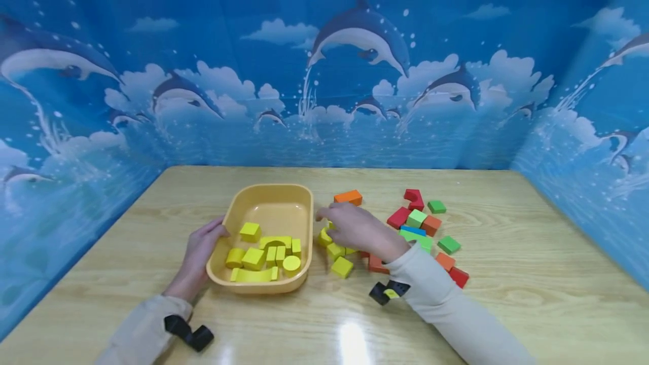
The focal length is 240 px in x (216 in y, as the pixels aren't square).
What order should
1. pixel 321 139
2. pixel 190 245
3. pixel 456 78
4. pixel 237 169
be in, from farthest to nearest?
pixel 237 169 > pixel 321 139 > pixel 456 78 > pixel 190 245

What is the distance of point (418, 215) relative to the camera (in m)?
0.50

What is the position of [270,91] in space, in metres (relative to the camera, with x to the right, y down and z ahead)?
(-0.117, -0.215, 0.510)

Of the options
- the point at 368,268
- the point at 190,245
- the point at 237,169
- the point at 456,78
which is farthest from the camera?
the point at 237,169

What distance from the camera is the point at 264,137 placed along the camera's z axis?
23.84 inches

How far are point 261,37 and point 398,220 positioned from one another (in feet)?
1.55

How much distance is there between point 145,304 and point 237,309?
4.96 inches

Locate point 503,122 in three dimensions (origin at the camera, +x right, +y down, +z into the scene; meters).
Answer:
(0.420, -0.159, 0.567)

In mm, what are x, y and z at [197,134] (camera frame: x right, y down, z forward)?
(-326, -139, 615)

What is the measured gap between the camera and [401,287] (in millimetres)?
304

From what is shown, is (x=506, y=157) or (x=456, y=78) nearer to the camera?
(x=456, y=78)

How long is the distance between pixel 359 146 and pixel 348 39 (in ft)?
0.87

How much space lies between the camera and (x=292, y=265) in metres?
0.41

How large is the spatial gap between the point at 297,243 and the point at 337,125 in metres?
0.32

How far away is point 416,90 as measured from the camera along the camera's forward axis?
50.6 cm

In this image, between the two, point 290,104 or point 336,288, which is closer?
point 336,288

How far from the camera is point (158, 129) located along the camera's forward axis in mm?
585

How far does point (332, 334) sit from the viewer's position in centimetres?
34.8

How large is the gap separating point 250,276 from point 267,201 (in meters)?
0.17

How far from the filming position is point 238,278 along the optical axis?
0.39m

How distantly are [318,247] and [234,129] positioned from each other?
371 millimetres

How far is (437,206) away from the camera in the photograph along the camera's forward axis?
0.54 meters
